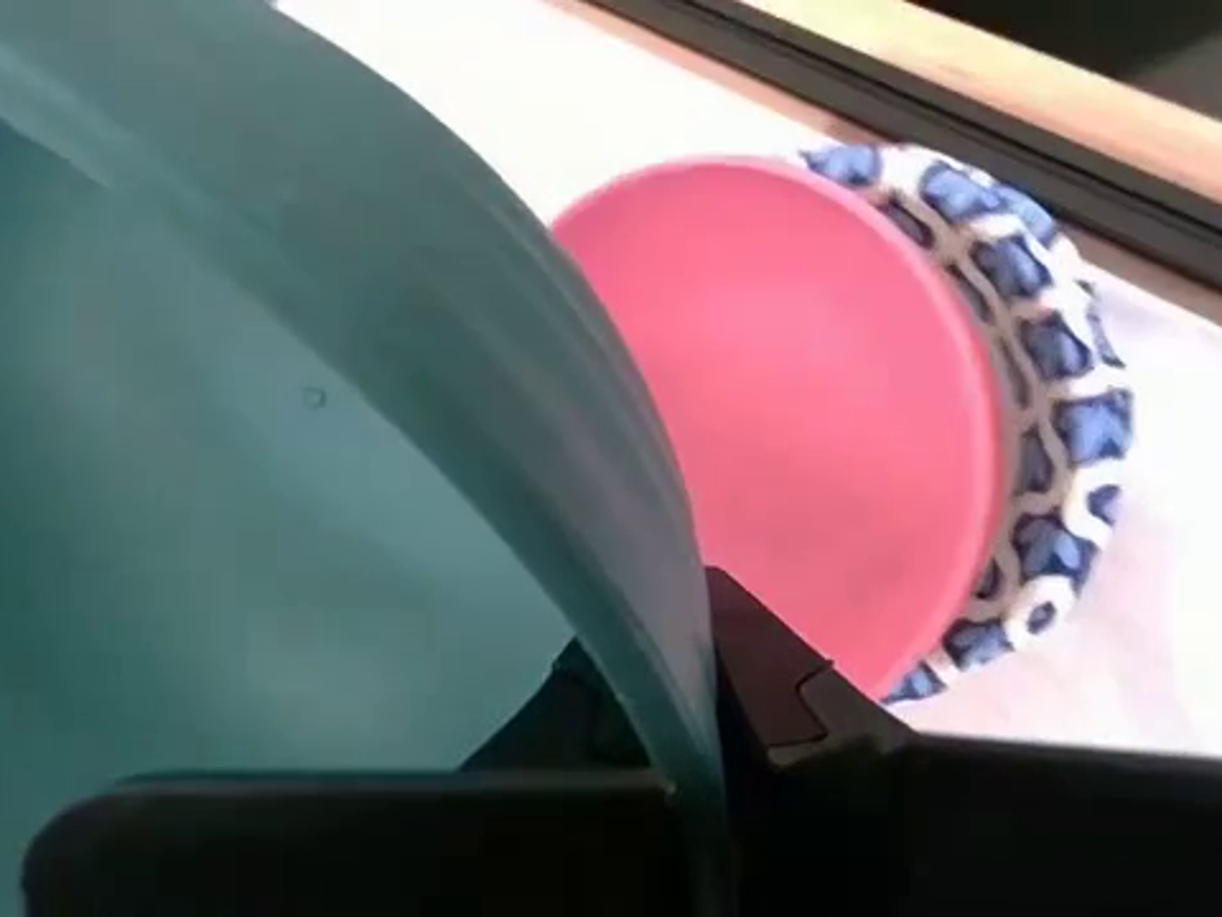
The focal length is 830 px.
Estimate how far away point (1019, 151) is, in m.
0.282
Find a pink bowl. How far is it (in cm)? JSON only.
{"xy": [793, 319], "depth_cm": 22.9}
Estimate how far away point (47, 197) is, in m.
0.113
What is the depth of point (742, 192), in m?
0.208
